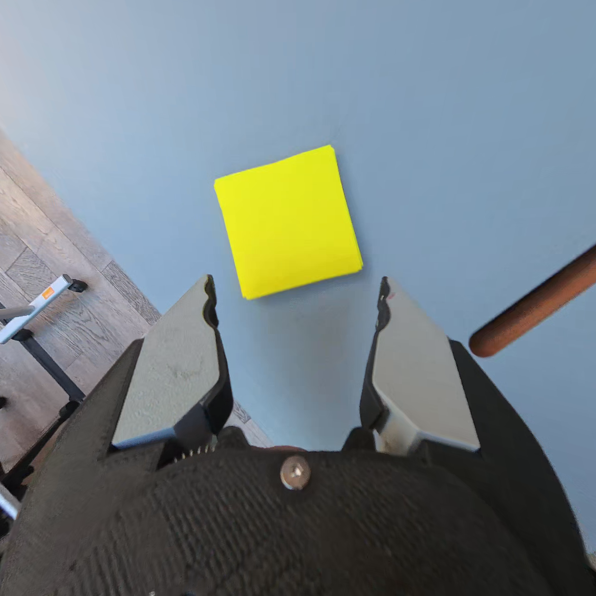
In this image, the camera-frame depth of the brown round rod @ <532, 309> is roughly 16.5 centimeters.
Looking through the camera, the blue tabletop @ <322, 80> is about 16.0 centimeters away.
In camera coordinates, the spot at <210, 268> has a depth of 17.8 centimeters.
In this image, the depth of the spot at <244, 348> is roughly 18.2 centimeters.
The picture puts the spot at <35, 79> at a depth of 17.2 centimeters.
